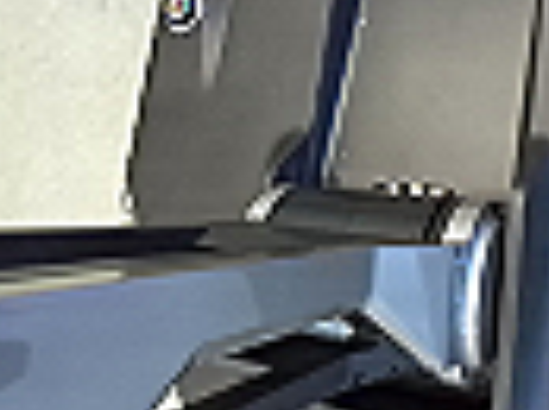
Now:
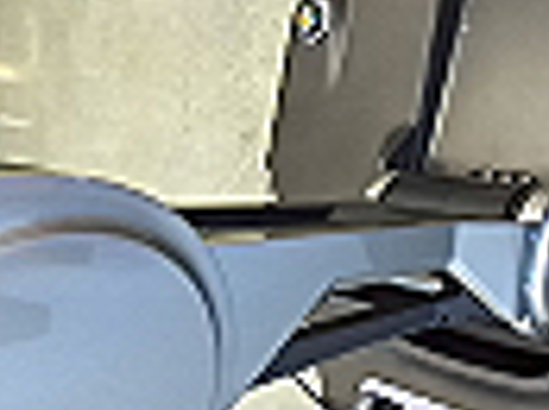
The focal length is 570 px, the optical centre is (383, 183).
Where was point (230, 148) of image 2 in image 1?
[89, 163]
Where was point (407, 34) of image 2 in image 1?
[296, 26]
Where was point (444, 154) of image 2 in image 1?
[345, 164]
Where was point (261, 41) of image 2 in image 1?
[127, 40]
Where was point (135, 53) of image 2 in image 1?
out of view
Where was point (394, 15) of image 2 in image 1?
[281, 4]
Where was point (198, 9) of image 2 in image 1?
[50, 2]
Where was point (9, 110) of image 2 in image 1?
out of view
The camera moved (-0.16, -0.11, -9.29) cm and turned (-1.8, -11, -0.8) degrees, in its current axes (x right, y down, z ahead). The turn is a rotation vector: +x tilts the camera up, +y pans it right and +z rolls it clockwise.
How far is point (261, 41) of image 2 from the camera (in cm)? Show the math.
Match in image 1: (127, 40)
Lens distortion: small
With the camera's turn undone = (127, 40) rotated by (1.8, 11, 0.8) degrees = (250, 28)
Disparity in y = 28 - 41 = -13 px
Pixels from centre = 28 - 183 = -155 px
Depth = (focal length * move down - pixels from centre * move ahead) / disparity = (570 * (-0.11) - (-155) * (-9.29)) / (-13) = (-62.7 - 1439.95) / (-13) = -1502.65 / (-13) = 115.6 cm
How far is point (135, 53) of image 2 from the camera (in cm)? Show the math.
Match in image 1: out of view, so can't triangulate
Depth by eye ~ 143.7 cm
